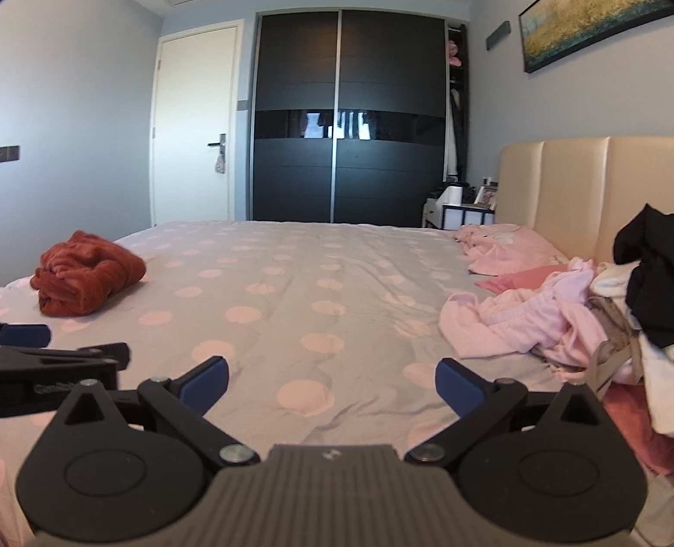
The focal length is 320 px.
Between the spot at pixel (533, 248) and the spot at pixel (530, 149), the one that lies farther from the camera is the spot at pixel (530, 149).
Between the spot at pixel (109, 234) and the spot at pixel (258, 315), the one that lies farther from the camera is the spot at pixel (109, 234).
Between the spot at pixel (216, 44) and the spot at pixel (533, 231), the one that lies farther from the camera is the spot at pixel (216, 44).
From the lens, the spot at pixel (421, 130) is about 2.4 m away.
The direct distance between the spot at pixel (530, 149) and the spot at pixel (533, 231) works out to 0.4 m.
